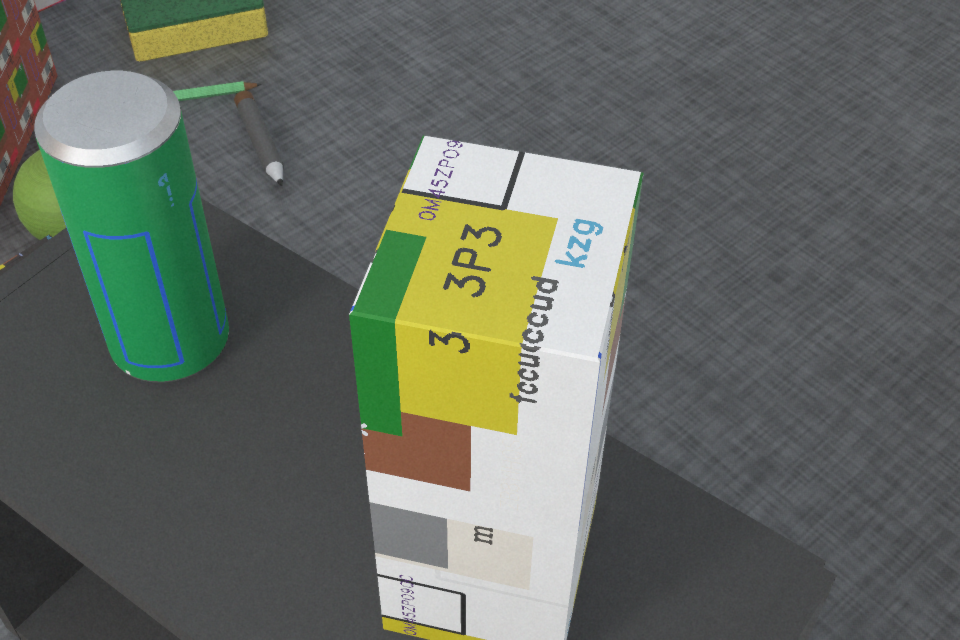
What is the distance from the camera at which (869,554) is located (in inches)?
29.77

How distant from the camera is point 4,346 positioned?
55.8 centimetres

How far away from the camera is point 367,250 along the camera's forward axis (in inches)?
36.18

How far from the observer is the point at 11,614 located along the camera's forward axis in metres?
0.697

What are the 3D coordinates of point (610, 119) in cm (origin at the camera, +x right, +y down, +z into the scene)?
(10.6, -16.3, 101.7)

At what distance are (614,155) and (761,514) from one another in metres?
0.337

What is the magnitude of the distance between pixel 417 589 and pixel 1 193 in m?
0.640

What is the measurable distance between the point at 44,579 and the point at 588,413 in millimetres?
475

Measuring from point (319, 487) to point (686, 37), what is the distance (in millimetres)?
703

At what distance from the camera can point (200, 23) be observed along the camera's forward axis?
3.450ft

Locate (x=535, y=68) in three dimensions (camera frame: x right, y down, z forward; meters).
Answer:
(0.047, -0.214, 1.060)

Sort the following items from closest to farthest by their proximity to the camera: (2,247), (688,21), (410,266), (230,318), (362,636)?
(410,266)
(362,636)
(230,318)
(2,247)
(688,21)

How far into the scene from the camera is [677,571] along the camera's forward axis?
487 millimetres

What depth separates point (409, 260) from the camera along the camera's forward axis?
34.5 cm

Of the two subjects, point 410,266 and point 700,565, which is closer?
point 410,266

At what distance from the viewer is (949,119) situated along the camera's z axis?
3.349 ft

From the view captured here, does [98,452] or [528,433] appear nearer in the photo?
[528,433]
